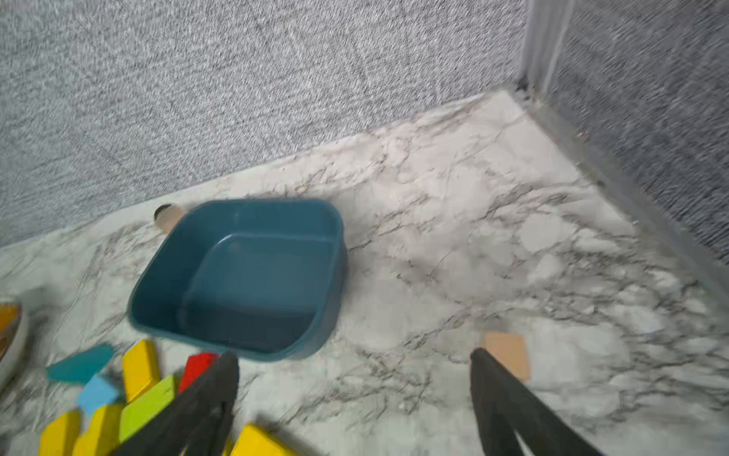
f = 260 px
### Along the gripper's pointing direction, how far is the fingertip plane from the blue tub at column 158, row 276?
1. 11.3 cm
2. 6.6 cm
3. 19.3 cm
4. 3.9 cm
3

### The blue tub at column 158, row 276 — left of the gripper or not?
1. No
2. Yes
2

